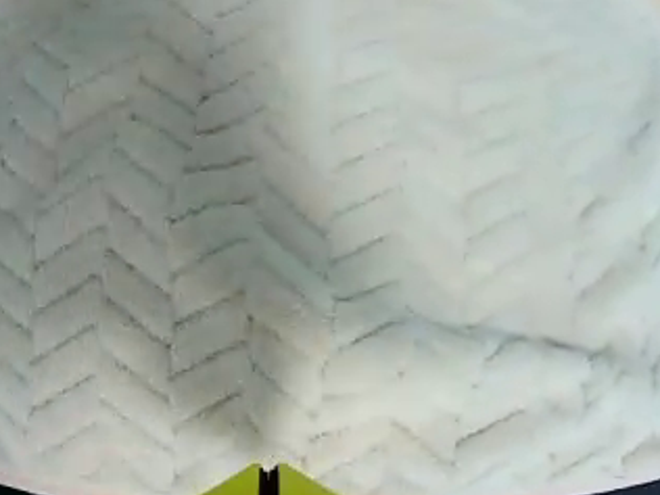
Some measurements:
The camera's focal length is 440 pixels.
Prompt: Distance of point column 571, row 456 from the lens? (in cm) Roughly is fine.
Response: 14

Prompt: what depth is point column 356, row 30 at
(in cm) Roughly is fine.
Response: 17

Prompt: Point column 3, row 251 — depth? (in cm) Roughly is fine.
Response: 13

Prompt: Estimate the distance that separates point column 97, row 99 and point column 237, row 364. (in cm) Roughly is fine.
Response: 11

